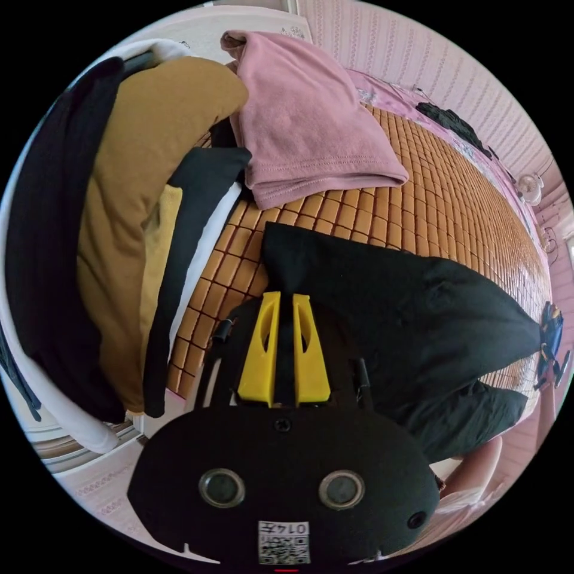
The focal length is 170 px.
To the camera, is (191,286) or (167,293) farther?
(191,286)

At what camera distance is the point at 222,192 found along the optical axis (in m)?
0.14

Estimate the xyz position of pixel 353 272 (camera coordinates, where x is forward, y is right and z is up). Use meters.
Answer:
(0.193, 0.078, 0.025)

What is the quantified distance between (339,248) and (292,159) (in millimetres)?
121

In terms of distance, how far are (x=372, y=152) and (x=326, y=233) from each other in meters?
0.13

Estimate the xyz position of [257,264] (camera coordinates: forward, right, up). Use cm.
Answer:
(20.1, -3.8, 3.4)

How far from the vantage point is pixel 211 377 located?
0.06 metres

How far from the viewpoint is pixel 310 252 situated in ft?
0.65

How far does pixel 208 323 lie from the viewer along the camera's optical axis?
0.19 metres

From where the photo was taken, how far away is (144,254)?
0.08 metres

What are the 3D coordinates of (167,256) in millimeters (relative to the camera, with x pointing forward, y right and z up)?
(113, -97, 29)

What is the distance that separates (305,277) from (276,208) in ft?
0.34

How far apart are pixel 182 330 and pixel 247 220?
0.555 feet

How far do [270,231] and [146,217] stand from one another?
14.7 centimetres

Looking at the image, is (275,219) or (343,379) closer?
(343,379)

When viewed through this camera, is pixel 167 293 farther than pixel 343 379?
Yes

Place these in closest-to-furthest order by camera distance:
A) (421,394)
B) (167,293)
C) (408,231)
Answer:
(167,293)
(421,394)
(408,231)

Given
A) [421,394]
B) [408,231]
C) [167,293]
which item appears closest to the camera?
[167,293]

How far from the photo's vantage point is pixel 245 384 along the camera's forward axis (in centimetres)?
6.3

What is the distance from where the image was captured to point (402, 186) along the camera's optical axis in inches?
8.73

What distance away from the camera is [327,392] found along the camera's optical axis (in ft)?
0.20

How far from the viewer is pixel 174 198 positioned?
91 millimetres

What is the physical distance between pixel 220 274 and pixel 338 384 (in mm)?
184
